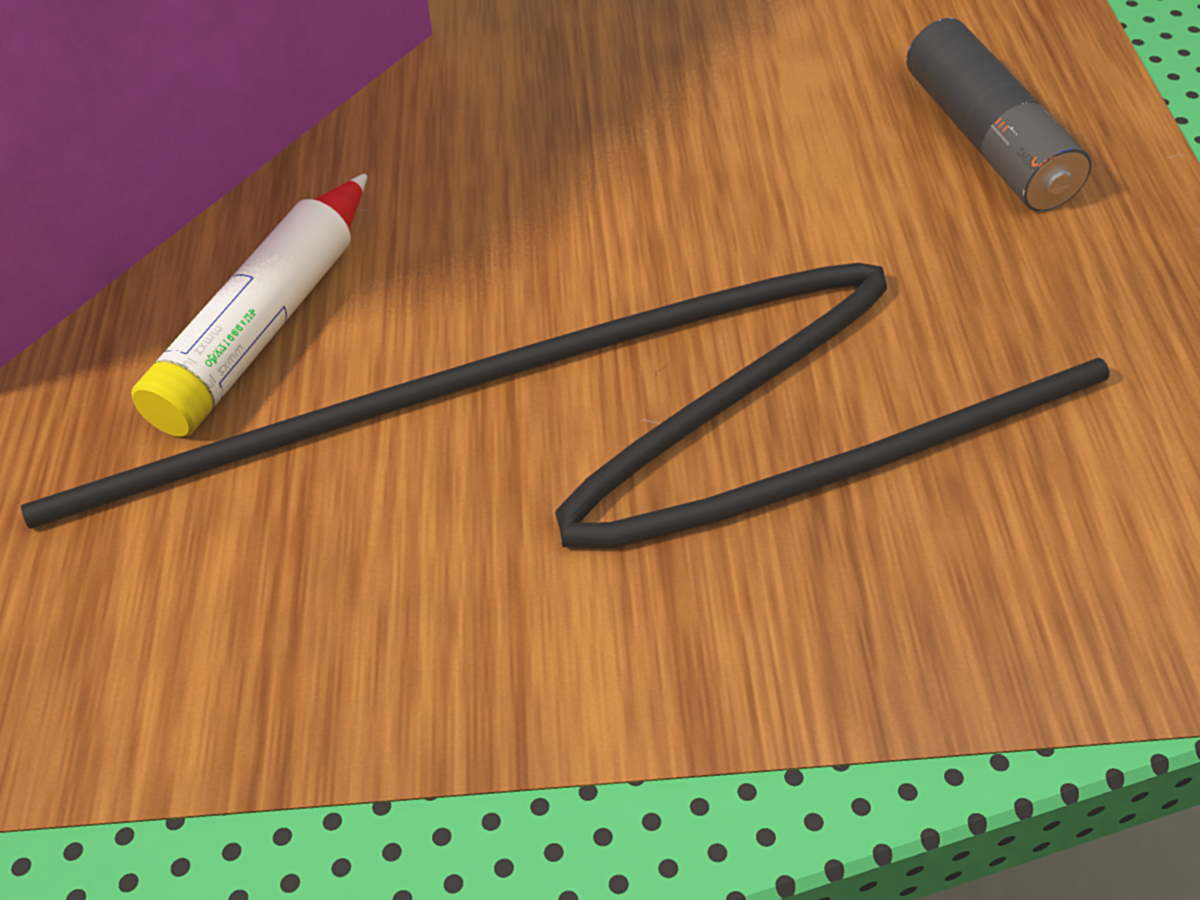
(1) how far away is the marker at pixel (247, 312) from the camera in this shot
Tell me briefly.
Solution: Relative to the camera, the marker at pixel (247, 312) sits at a depth of 34.6 centimetres.
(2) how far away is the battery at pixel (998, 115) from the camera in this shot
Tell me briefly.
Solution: Relative to the camera, the battery at pixel (998, 115) sits at a depth of 38.2 centimetres.
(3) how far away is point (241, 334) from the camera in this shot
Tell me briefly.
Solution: Relative to the camera, point (241, 334) sits at a depth of 34.4 centimetres.
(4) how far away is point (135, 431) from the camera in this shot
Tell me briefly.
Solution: Relative to the camera, point (135, 431) sits at a depth of 34.3 centimetres.
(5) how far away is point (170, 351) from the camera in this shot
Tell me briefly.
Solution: Relative to the camera, point (170, 351) sits at a depth of 33.7 centimetres.
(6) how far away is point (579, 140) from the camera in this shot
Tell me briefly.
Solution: Relative to the camera, point (579, 140) sits at a depth of 41.3 centimetres.
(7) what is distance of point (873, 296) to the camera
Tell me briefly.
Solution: Point (873, 296) has a depth from the camera of 35.7 centimetres.
